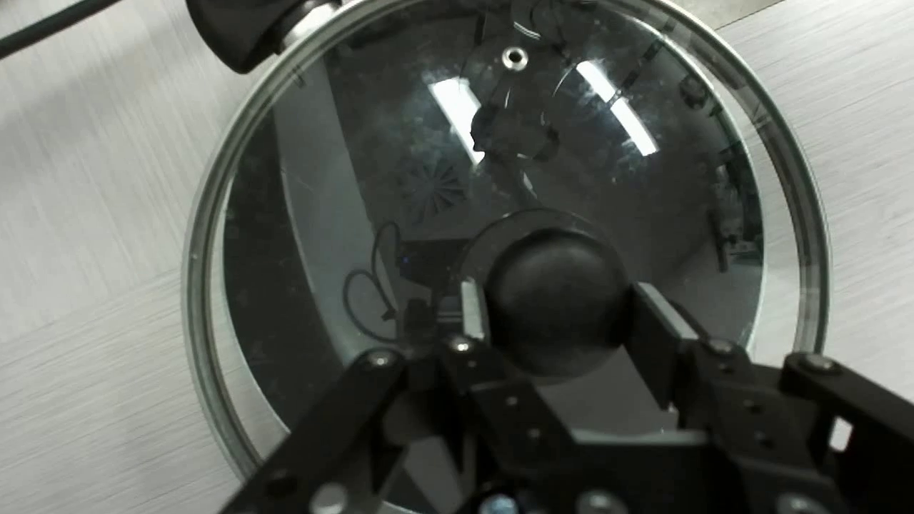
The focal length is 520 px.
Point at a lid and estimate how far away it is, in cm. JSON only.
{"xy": [461, 123], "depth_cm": 21.1}
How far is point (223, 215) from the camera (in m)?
0.21
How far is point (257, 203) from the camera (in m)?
0.21
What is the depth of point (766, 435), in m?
0.09
